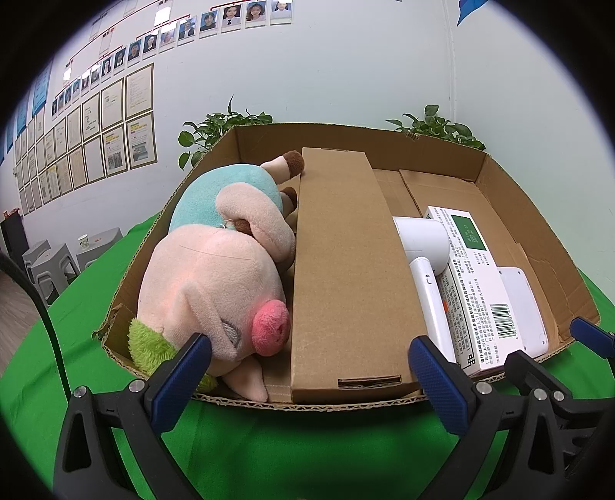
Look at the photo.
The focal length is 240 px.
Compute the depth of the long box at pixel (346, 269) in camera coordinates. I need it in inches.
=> 5.5 in
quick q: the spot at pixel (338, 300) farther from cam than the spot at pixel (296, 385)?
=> yep
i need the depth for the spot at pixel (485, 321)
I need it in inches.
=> 5.3 in
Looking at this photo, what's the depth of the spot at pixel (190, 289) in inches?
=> 4.0 in
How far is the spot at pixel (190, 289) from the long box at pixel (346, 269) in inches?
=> 3.5 in
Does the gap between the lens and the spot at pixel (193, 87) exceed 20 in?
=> yep
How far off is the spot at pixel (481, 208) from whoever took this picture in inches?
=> 11.5 in
